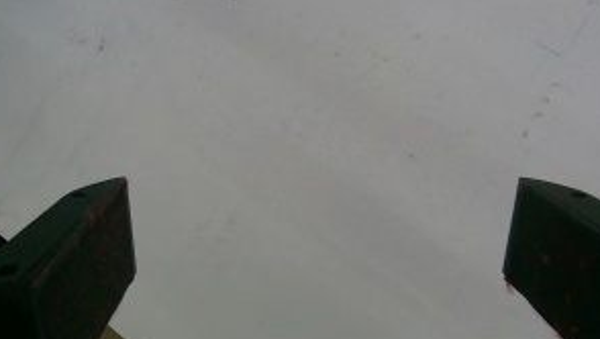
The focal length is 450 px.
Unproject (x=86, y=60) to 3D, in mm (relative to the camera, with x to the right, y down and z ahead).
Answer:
(-128, -66, 260)

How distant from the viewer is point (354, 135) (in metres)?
0.241

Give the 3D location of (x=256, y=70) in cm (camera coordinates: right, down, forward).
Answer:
(-2.5, -5.6, 25.0)

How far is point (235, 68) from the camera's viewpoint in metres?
0.251

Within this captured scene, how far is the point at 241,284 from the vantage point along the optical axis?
23.4 cm

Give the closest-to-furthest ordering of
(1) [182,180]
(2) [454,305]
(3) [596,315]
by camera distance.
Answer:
(3) [596,315], (2) [454,305], (1) [182,180]

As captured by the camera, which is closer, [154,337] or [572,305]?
[572,305]

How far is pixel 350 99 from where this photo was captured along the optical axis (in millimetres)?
244

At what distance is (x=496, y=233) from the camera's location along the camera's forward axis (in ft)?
0.746

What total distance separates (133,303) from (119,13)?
0.170 meters

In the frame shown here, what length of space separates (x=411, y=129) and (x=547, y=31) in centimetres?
8.9

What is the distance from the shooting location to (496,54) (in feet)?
0.791

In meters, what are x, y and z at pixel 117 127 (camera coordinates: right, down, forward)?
(-0.106, -0.024, 0.252)

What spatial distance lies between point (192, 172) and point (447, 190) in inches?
5.38

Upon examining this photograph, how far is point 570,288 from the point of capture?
0.084 meters

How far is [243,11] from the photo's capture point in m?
0.256

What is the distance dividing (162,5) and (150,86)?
0.051 m

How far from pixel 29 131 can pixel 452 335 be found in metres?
0.261

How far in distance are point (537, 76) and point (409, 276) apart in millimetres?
124

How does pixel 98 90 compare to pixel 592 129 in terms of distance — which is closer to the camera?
pixel 592 129

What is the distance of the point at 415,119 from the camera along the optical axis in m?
0.239

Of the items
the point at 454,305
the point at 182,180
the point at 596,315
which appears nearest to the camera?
the point at 596,315

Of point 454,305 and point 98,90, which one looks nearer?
point 454,305
